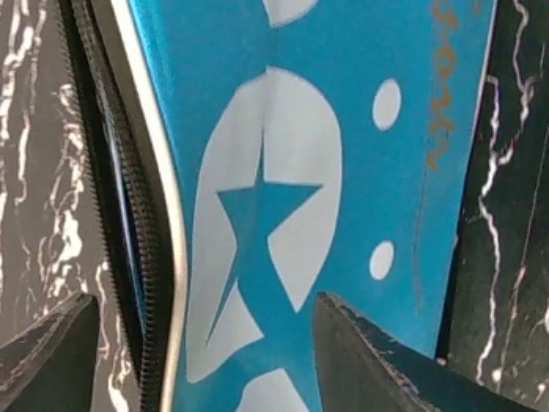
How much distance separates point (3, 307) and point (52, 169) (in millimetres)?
160

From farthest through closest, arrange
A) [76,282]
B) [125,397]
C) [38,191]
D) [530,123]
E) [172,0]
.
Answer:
[38,191] > [76,282] > [125,397] > [530,123] > [172,0]

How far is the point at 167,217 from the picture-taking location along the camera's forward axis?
0.141 meters

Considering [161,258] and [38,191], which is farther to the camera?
[38,191]

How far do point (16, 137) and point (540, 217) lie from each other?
46.0 centimetres

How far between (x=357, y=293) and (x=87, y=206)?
12.52 inches

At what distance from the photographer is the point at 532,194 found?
11.22 inches

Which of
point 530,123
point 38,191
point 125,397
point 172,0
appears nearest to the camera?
point 172,0

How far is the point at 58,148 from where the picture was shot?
1.697 ft

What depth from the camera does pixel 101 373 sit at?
0.480 m

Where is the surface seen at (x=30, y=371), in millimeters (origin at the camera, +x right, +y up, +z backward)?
(-37, -26, -91)

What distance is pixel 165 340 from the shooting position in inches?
5.83

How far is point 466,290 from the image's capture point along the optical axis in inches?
11.91

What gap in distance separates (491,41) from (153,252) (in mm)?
214

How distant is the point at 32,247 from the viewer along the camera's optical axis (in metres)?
0.544

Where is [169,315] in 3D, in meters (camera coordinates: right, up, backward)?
(-0.026, -0.027, -0.148)

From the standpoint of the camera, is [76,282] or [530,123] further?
[76,282]

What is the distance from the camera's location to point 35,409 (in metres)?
0.091

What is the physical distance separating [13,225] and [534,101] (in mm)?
462

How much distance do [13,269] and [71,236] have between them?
10.4 centimetres

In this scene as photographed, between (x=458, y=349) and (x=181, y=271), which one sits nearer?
(x=181, y=271)

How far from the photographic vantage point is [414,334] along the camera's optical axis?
0.916 ft

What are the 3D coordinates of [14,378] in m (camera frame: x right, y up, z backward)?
(-0.039, -0.026, -0.088)
